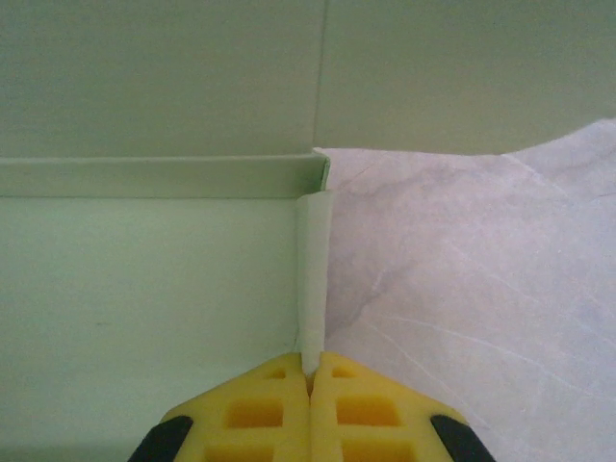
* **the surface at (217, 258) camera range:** 0.12 m.
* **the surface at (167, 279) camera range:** 0.12 m.
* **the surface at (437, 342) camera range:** 0.13 m.
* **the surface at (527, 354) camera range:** 0.12 m.
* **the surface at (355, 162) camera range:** 0.13 m.
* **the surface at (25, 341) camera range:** 0.12 m.
